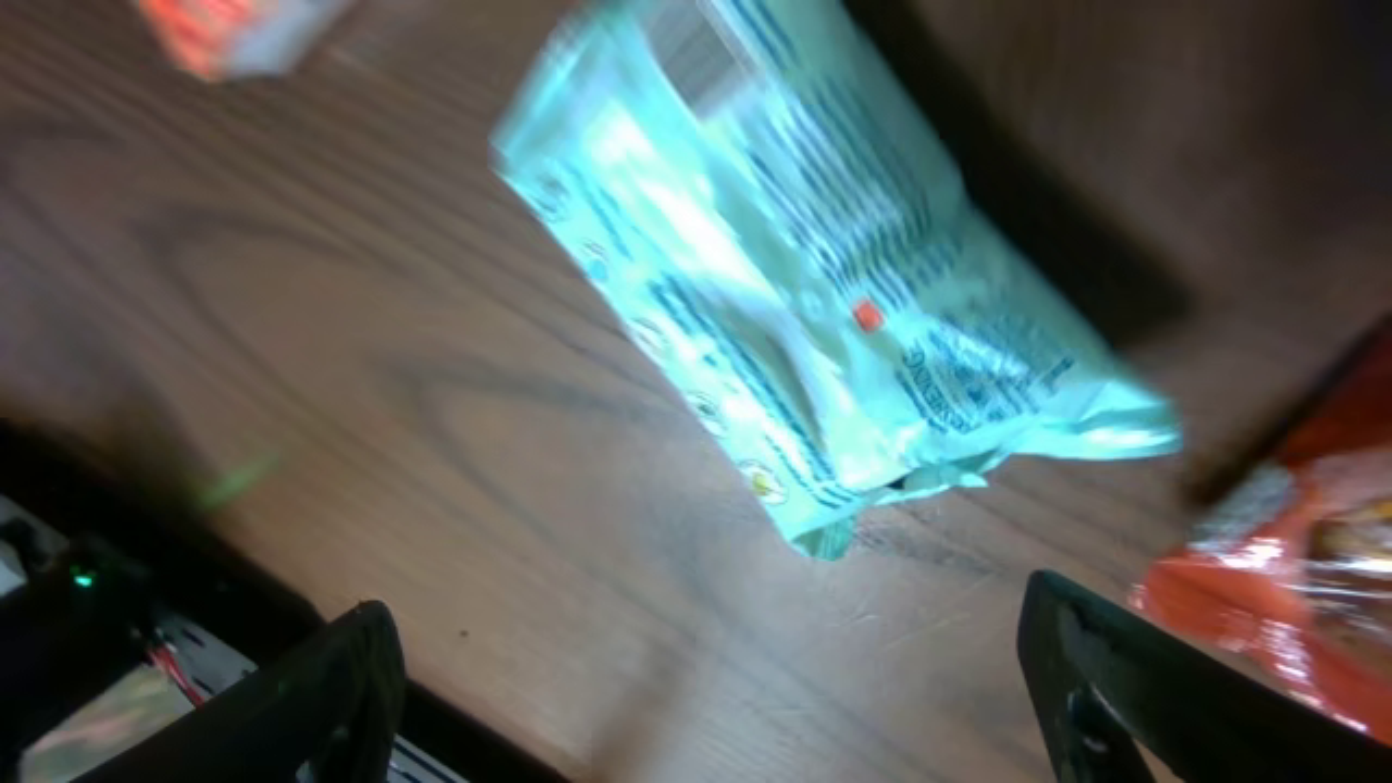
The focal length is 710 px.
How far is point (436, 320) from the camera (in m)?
0.208
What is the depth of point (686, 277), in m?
0.133
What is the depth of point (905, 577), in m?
0.180
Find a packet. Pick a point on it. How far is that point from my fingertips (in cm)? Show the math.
Where the fingertips would meet: pixel (688, 647), depth ≈ 9.5 cm
Packet: pixel (727, 164), depth ≈ 11.9 cm
Ahead = object depth - fingertip depth = 11.9 - 9.5 = 2.4 cm
Right of the fingertips ≈ 0.7 cm
Down from the fingertips ≈ -7.3 cm
Distance = √(ahead² + right² + down²) = √(2.4² + 0.7² + (-7.3)²) = 7.7 cm
